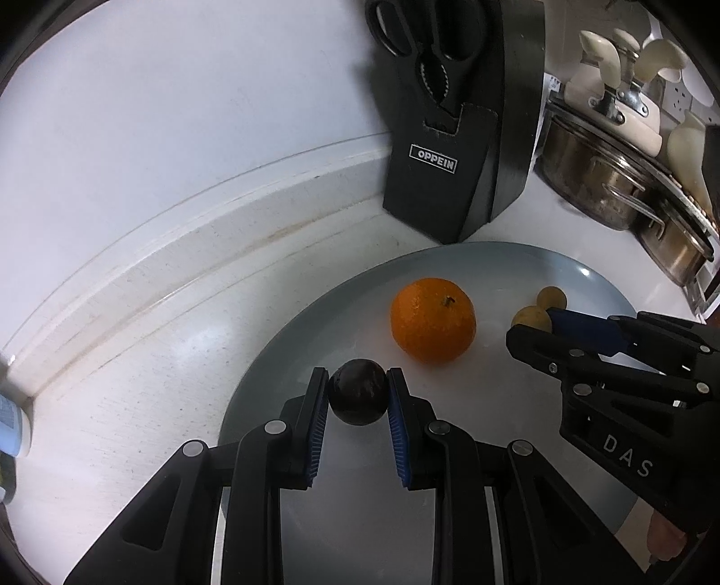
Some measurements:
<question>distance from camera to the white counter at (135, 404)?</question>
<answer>about 13.6cm</answer>
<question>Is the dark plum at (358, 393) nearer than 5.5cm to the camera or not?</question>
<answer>no</answer>
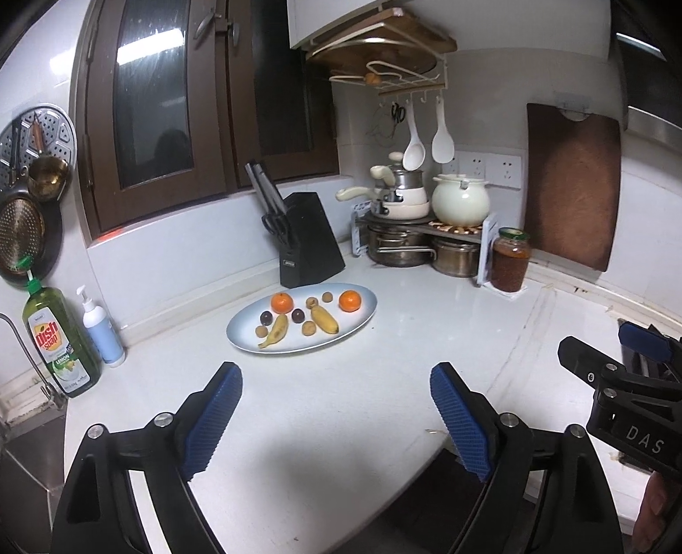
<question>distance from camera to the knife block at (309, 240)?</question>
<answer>about 63.5cm</answer>
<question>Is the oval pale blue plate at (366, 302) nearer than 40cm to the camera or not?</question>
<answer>no</answer>
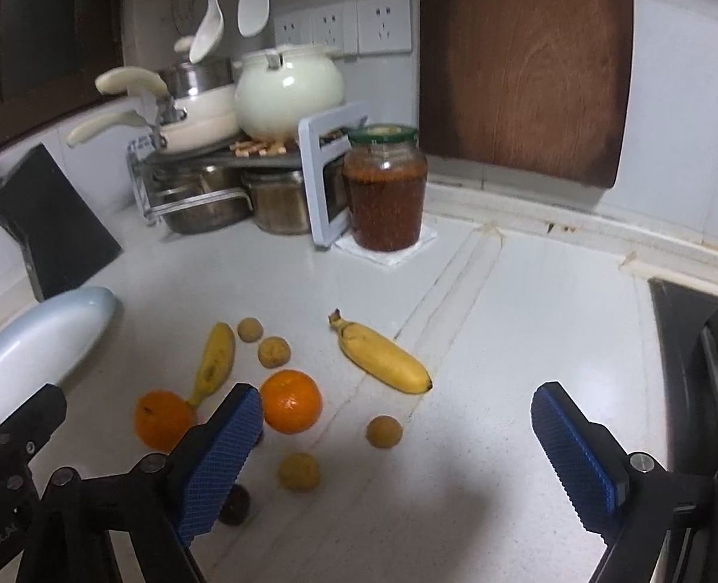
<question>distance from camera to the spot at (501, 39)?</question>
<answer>about 33.5cm</answer>
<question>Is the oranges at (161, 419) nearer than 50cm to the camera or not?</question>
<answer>yes</answer>
